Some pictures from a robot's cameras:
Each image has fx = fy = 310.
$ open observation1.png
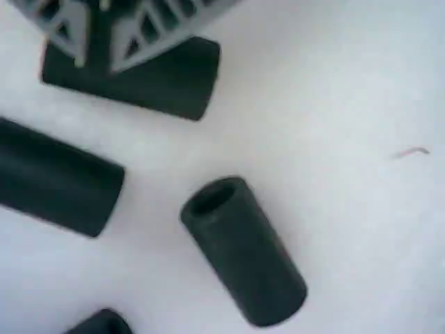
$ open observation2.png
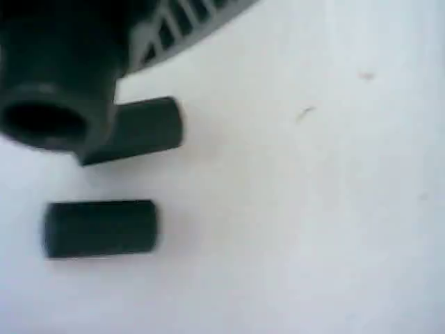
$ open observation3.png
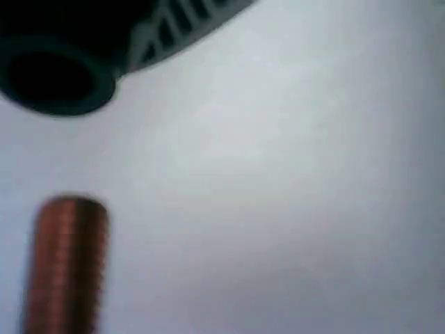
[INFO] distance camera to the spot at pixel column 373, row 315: 9.5 inches.
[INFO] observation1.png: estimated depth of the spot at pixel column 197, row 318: 6.1 inches.
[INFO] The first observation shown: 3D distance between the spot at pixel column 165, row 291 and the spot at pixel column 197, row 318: 0.8 inches.
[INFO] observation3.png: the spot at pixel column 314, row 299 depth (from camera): 9.7 inches.
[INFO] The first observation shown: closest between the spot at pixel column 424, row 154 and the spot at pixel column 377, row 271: The spot at pixel column 377, row 271.
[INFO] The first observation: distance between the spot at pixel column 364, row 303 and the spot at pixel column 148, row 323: 4.2 inches.
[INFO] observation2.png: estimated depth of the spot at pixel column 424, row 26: 8.5 inches.
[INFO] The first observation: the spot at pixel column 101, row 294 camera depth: 6.3 inches.
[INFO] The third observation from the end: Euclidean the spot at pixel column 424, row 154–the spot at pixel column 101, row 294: 7.8 inches.
